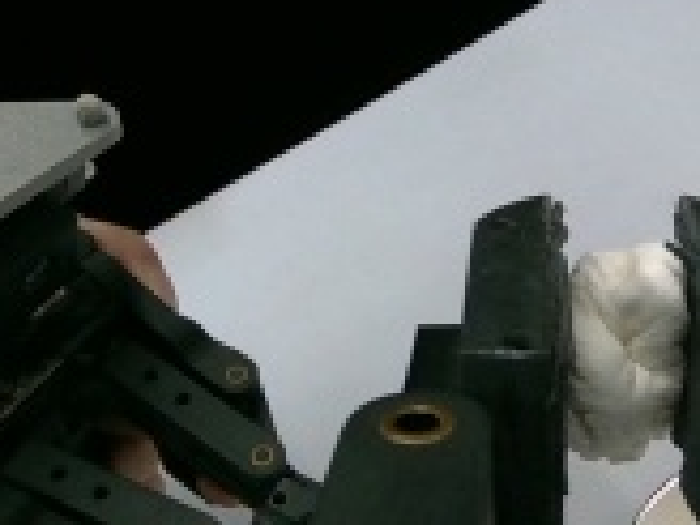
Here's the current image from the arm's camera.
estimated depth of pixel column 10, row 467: 21.4 cm.
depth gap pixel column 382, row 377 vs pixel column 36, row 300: 13.5 cm.
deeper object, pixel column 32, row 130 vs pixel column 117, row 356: Pixel column 117, row 356.
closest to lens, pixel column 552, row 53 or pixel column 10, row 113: Pixel column 10, row 113.
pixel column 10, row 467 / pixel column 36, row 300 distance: 3.5 cm.
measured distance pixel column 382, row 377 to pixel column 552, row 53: 21.2 cm.
